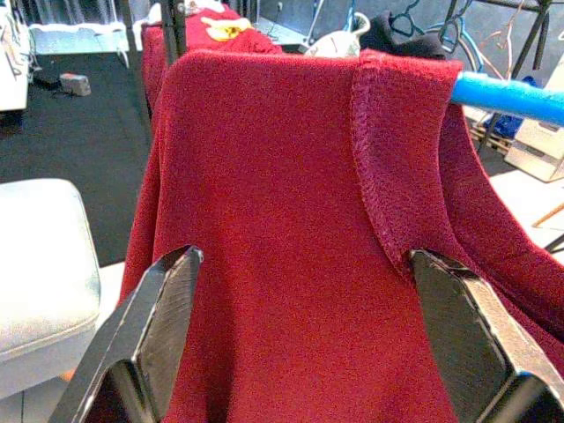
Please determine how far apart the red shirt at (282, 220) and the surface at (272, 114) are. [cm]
~3.3 cm
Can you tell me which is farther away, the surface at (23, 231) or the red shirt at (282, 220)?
I think the surface at (23, 231).
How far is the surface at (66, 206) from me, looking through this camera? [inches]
About 35.1 in from the camera.
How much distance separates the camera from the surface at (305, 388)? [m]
Its depth is about 0.145 m.
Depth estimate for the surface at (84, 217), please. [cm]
Looks like 90.2 cm.
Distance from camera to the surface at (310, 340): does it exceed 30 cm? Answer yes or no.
No
